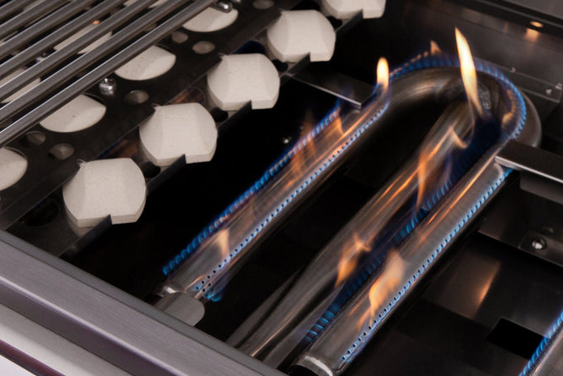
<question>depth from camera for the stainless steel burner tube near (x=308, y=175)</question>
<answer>1114mm</answer>
